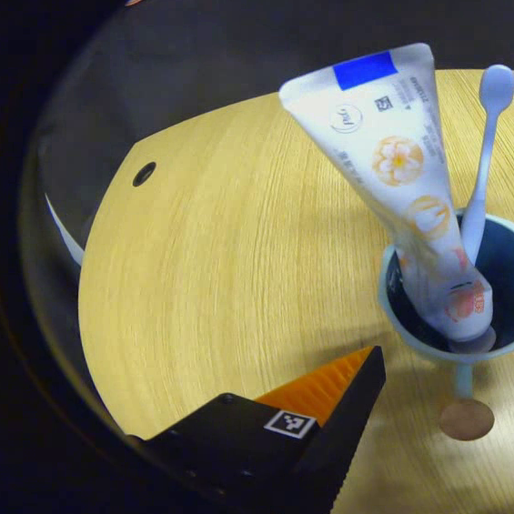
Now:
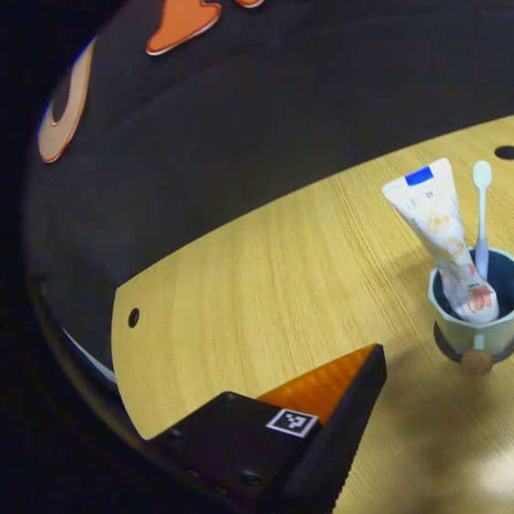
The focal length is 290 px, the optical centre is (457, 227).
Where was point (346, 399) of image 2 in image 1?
on the gripper
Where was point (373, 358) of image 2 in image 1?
on the gripper
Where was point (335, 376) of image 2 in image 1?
on the gripper
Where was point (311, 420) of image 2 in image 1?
on the gripper
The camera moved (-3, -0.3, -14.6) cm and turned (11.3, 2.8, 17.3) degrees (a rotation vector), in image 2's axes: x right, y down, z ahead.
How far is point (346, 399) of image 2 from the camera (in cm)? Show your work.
In image 1: it moves with the camera, so can't triangulate
Depth ≈ 8.6 cm
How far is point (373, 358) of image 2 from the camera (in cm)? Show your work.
In image 1: it moves with the camera, so can't triangulate
Depth ≈ 12.7 cm
